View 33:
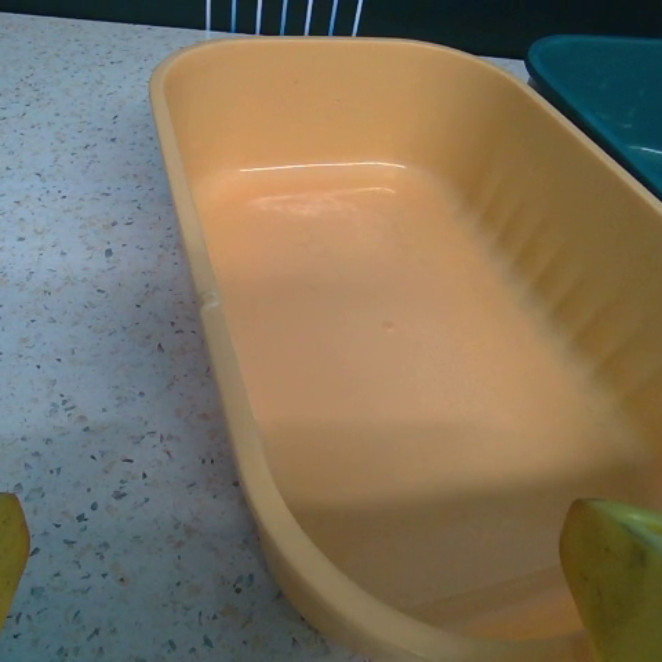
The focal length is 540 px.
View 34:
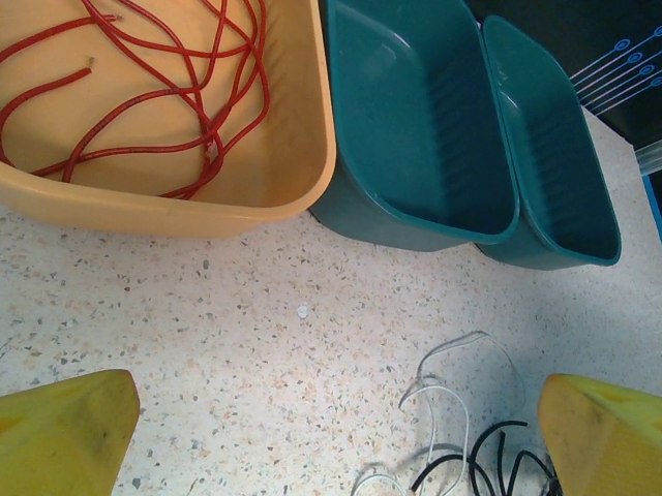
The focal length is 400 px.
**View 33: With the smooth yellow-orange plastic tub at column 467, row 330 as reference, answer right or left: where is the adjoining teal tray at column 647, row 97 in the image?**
Right

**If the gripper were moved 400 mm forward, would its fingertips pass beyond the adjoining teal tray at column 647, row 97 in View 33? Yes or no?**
Yes

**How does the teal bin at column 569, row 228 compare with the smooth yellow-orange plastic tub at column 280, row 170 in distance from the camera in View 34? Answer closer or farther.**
Farther

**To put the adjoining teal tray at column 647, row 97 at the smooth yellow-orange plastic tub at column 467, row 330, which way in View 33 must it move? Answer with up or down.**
Down

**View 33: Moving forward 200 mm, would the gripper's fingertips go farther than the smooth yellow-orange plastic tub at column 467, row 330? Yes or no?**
Yes

